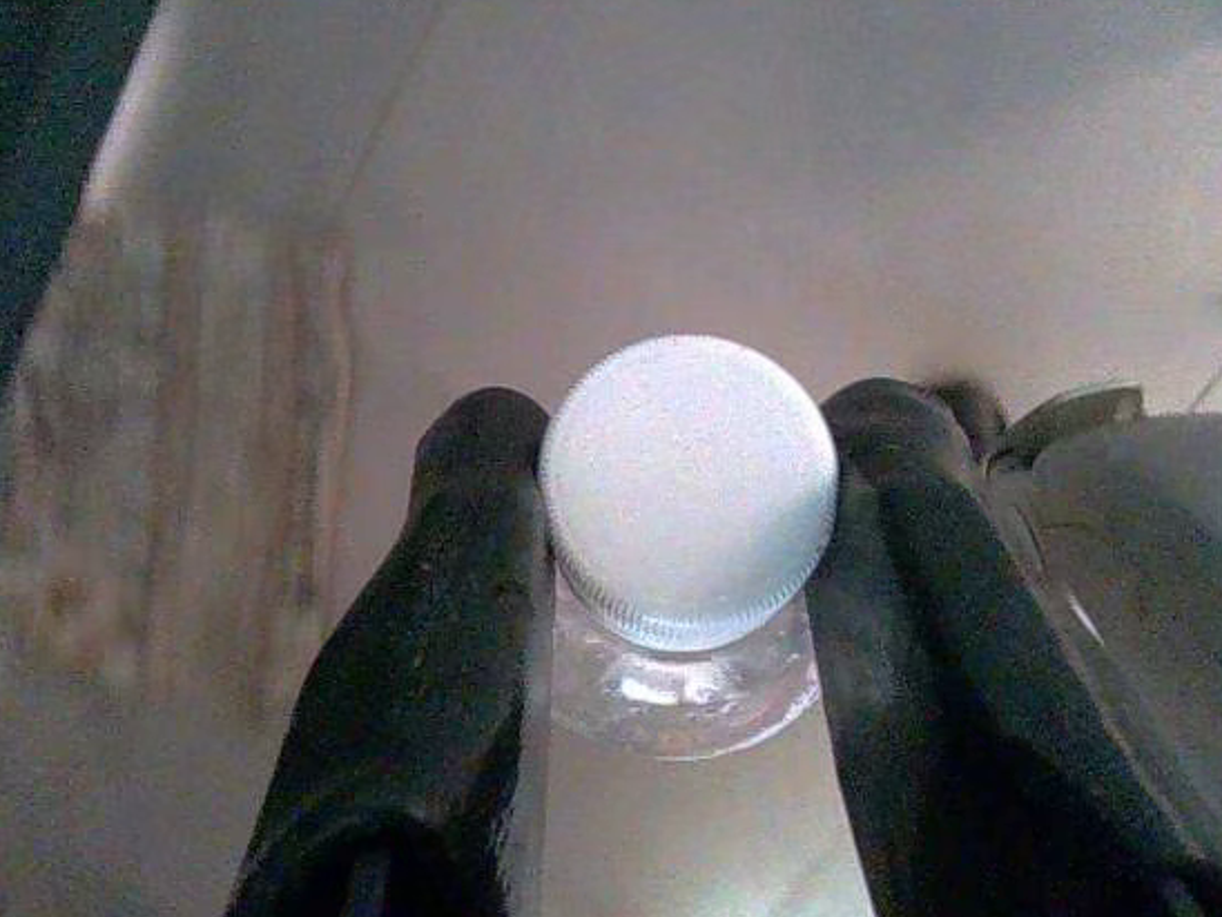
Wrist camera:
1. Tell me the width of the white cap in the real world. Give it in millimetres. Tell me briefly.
I'd estimate 28 mm.
